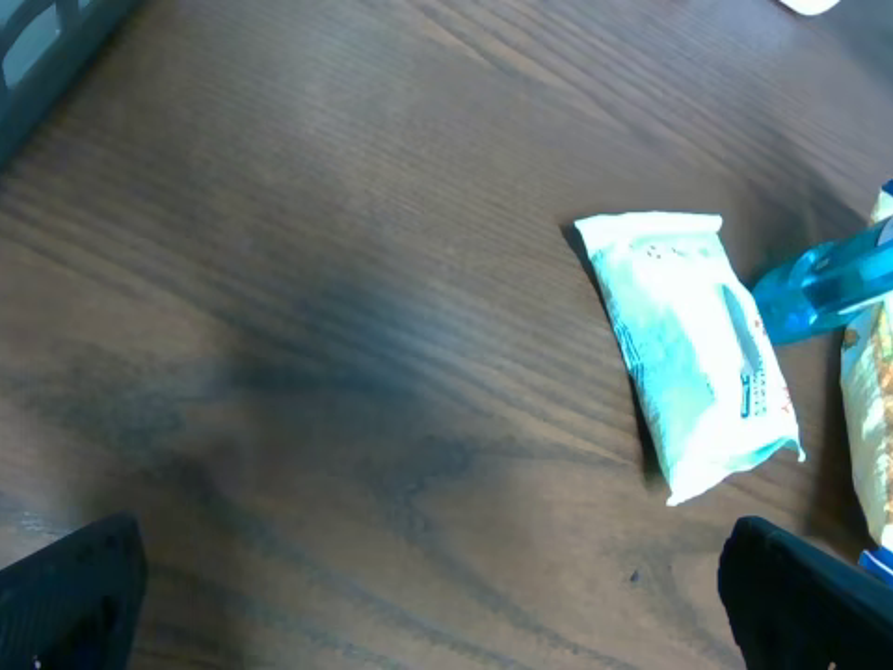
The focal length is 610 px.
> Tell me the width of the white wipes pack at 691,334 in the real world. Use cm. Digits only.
5.7
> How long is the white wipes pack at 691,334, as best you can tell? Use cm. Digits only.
11.5
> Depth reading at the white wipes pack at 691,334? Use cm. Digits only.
23.7
